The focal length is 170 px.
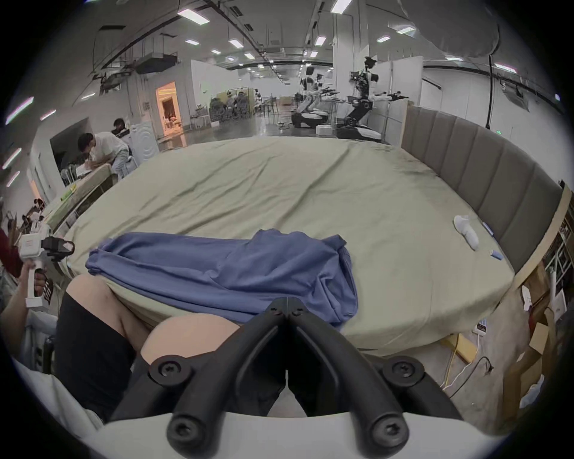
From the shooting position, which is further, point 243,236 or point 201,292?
point 243,236

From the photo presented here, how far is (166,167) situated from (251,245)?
863 mm

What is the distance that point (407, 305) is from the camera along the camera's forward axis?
22.6cm

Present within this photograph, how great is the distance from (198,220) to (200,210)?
0.042m

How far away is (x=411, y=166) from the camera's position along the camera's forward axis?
69.4 cm

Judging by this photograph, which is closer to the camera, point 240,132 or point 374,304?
point 374,304

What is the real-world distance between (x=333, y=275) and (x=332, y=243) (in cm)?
6.1

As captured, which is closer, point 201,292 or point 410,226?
point 201,292

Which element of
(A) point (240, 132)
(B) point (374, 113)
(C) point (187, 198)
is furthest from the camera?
(A) point (240, 132)

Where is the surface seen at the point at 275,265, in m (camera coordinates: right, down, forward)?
(-0.019, 0.059, 0.275)

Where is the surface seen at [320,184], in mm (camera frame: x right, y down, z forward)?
(107, -144, 516)

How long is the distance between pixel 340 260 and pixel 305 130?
394.0 centimetres

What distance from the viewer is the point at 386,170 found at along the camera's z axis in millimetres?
631

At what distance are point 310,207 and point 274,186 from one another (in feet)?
0.481

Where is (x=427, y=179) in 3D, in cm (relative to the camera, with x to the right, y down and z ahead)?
(65.8, -23.7, 59.3)

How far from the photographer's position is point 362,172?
1.968ft

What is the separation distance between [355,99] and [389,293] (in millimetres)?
2802

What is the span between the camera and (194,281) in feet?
0.861

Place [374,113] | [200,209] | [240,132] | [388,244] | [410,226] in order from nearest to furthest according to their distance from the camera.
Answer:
[388,244]
[410,226]
[200,209]
[374,113]
[240,132]

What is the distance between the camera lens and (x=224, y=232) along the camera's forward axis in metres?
0.358

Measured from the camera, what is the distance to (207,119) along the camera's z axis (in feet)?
16.862

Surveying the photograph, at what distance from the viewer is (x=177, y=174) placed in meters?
0.642

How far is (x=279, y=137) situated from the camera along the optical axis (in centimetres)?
103.0
